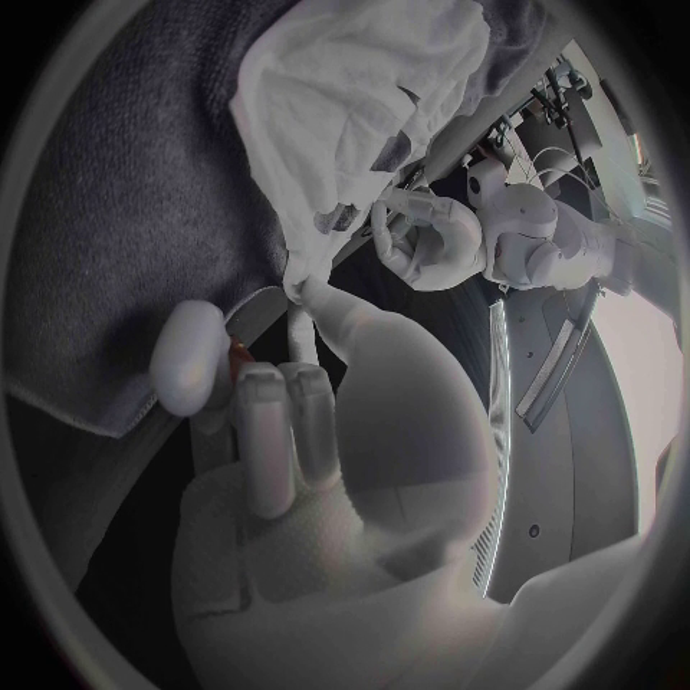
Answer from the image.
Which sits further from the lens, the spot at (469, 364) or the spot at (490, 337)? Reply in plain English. Between the spot at (490, 337) and the spot at (469, 364), the one lying at greater depth is the spot at (490, 337).
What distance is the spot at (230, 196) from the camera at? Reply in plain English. The spot at (230, 196) appears at a camera distance of 0.06 m.
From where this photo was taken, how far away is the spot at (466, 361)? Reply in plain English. Looking through the camera, the spot at (466, 361) is about 1.38 m away.
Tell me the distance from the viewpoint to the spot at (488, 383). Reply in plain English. Along the camera's viewing axis, the spot at (488, 383) is 1.51 m out.
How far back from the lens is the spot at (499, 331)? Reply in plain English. From where the picture was taken, the spot at (499, 331) is about 1.61 m away.
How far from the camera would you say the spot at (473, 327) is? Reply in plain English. The distance from the camera to the spot at (473, 327) is 1.53 m.
